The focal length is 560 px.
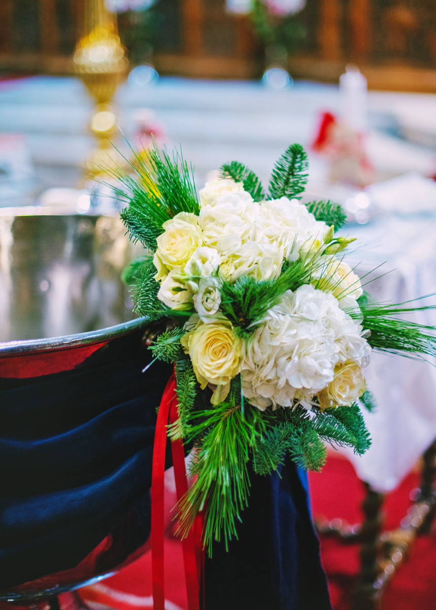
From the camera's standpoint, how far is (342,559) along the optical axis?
4.92 feet

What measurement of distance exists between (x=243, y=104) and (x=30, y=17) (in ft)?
10.1

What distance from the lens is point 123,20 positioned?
253 inches

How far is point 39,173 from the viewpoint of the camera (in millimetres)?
4965

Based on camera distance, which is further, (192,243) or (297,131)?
(297,131)

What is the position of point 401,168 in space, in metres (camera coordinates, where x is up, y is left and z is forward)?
(1.00, -1.35, 4.09)

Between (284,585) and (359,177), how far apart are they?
48.0 inches

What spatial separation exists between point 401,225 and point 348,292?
724mm

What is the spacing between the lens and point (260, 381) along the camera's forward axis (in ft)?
1.83

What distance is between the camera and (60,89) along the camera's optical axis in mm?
6051

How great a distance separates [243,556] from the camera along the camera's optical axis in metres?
0.67

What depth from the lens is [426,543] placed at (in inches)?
61.8

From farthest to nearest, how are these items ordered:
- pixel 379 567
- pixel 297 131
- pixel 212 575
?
pixel 297 131 > pixel 379 567 > pixel 212 575

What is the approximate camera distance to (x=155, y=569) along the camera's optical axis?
64 cm

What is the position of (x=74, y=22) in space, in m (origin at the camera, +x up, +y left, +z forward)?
(3.29, 1.68, 6.52)

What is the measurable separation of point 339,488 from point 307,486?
114cm

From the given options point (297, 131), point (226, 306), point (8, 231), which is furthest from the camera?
point (297, 131)

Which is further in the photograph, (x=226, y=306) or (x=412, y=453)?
(x=412, y=453)

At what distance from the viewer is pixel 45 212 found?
994 mm

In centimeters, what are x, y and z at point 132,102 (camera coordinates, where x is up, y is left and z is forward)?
(200, 85, 551)

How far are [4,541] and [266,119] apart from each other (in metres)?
5.00

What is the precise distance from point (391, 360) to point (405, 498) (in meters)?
0.90

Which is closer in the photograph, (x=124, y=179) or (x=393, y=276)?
(x=124, y=179)
